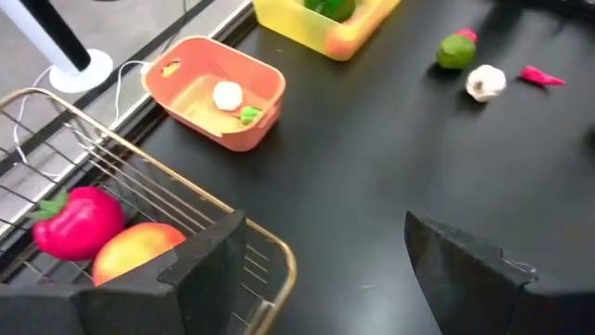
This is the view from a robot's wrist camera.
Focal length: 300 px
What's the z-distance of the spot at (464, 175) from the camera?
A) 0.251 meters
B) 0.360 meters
B
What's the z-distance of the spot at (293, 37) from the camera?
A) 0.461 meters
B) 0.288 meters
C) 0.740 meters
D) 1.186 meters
A
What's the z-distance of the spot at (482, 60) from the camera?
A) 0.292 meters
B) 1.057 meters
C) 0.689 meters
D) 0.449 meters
D
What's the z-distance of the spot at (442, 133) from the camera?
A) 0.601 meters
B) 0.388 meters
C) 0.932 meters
B
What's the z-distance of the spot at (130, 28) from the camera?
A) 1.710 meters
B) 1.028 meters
A
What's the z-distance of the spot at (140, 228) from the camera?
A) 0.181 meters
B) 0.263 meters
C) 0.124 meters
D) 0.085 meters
B
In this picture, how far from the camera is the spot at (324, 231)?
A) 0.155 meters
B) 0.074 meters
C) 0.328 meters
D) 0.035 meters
C
